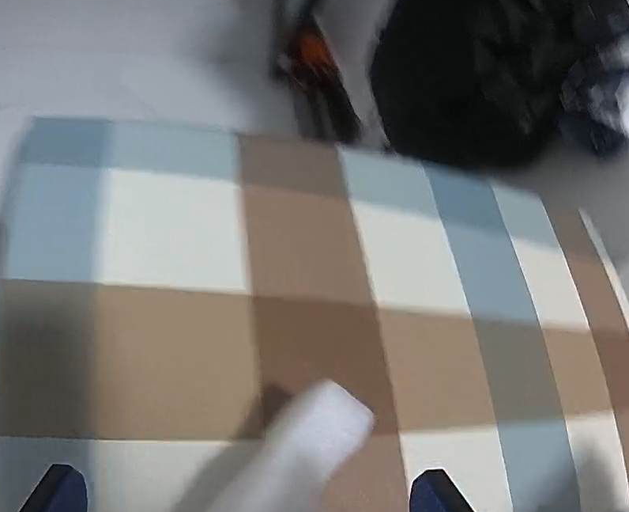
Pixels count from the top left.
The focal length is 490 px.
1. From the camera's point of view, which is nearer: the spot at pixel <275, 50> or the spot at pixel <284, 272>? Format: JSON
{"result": "spot at pixel <284, 272>"}
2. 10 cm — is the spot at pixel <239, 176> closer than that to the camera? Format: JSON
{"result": false}
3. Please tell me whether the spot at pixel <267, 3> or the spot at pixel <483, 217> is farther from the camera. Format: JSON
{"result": "spot at pixel <267, 3>"}
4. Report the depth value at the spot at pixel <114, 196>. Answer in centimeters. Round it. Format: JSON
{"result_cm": 20}
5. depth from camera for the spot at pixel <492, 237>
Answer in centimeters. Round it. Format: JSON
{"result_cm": 30}
